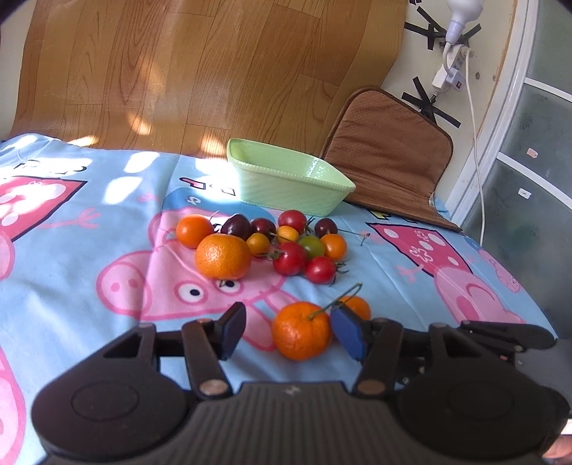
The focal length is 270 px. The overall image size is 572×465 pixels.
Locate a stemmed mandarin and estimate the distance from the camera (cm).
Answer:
(301, 330), 14.6 cm

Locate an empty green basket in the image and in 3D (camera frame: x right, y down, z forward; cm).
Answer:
(286, 182), at (-0.7, -7.4, 31.0)

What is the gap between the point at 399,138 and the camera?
21.58 inches

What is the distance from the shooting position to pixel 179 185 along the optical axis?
1.017 ft

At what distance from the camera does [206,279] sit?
0.197m

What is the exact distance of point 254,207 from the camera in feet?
1.070

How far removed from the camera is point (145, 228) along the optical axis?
219mm

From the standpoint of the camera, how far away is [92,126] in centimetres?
35.9

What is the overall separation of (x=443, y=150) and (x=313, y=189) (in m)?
0.521

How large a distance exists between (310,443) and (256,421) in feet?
0.042

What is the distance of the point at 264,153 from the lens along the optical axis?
0.439 m

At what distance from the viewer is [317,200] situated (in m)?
0.339

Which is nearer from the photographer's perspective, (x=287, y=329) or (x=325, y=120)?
(x=287, y=329)

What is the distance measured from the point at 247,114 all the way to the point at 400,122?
337 millimetres

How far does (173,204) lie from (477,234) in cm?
79.7

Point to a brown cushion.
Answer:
(390, 157)

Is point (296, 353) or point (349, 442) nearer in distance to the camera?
point (349, 442)

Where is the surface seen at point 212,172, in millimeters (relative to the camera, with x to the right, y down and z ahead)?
(-123, -113, 389)

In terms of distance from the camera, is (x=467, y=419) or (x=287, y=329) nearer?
(x=467, y=419)

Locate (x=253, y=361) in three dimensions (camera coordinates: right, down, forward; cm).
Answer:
(-2.4, 7.1, 15.2)
